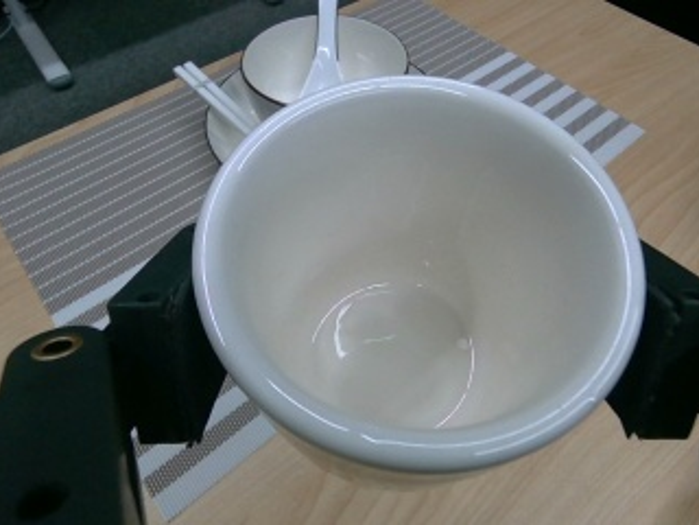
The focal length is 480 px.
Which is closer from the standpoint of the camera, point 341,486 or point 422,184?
point 422,184

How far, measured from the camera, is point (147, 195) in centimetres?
35.7

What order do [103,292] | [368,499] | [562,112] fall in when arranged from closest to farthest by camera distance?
[368,499]
[103,292]
[562,112]

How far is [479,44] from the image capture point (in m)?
0.460

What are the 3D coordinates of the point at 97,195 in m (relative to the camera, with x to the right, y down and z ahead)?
(-0.186, -0.049, 0.358)

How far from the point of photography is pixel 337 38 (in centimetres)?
35.5

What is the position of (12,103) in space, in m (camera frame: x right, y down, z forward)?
(-1.003, -0.472, 1.449)

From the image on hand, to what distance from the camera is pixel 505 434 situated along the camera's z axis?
0.208ft

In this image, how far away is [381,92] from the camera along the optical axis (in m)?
0.094

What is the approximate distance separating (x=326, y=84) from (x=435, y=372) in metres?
0.288

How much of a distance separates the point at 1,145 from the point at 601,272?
1.656 m

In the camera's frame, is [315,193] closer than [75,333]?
No

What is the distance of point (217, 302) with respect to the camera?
7.4 centimetres

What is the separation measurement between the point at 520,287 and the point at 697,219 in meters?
0.325

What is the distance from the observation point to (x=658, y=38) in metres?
0.467

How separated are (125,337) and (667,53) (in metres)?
0.557

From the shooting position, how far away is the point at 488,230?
0.107 m

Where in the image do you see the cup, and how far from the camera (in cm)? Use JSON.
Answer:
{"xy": [416, 272], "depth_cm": 12.8}
